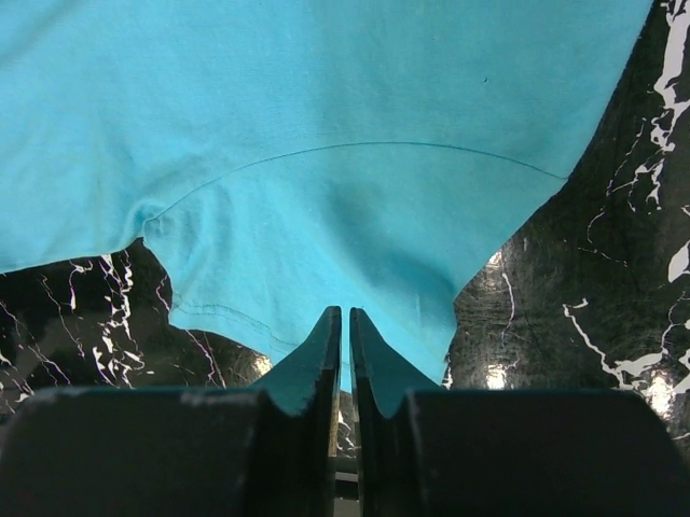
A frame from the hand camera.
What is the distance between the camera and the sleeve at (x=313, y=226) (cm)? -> Around 20.7 cm.
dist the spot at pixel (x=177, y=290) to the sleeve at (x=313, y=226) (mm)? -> Around 100 mm.
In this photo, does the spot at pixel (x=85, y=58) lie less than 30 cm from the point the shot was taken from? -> Yes.
